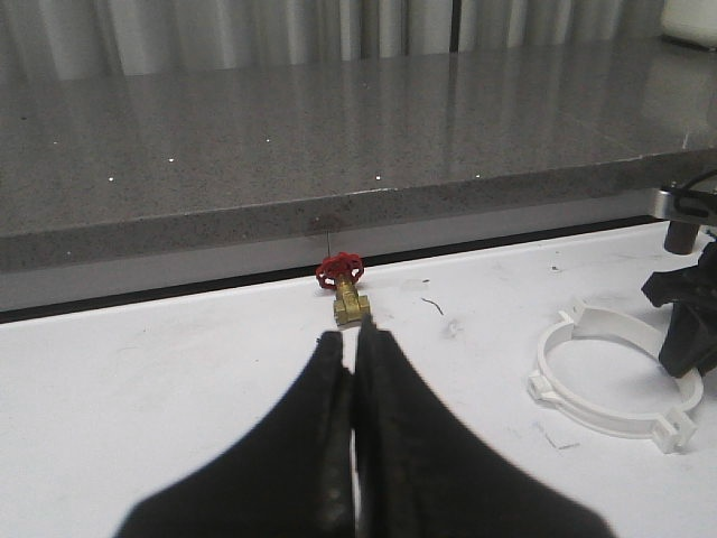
Q: In three-dimensional space, how far apart are point [326, 355] and point [401, 337] (mm)?
A: 420
Q: Checking: how far is point [654, 304] from my camera right now (mm)?
A: 409
Q: Point [458, 370] to point [454, 130], how far (mm)?
A: 375
Q: Point [454, 130] is how far from the camera (mm)?
A: 744
